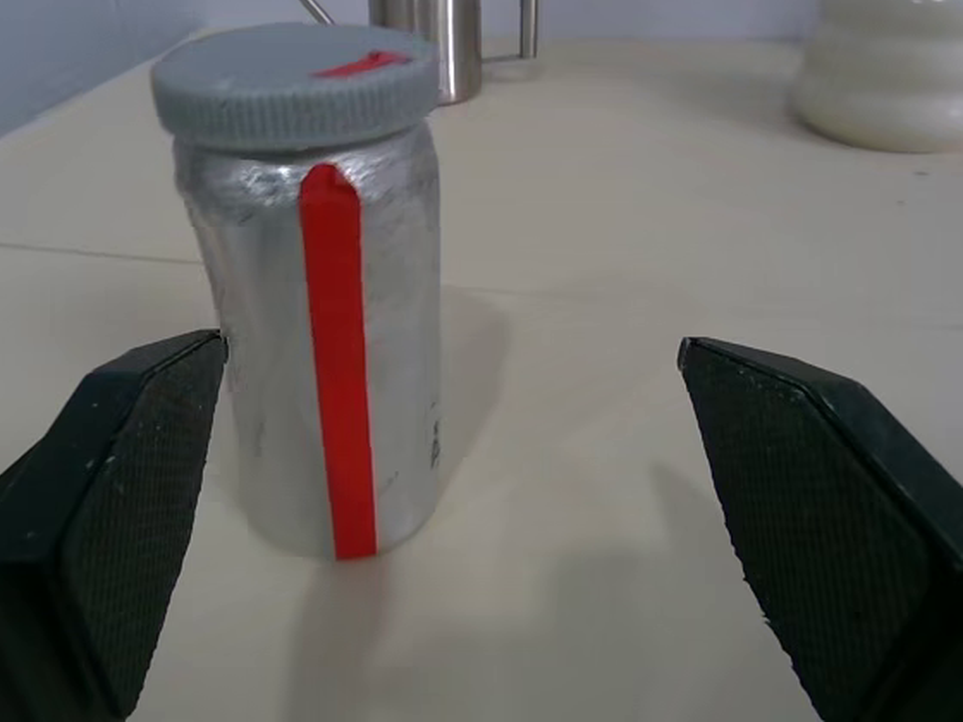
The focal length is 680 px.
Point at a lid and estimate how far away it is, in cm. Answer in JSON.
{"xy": [277, 86], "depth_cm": 10.8}
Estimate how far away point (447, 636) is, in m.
0.140
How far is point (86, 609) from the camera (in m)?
0.060
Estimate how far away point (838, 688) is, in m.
0.067
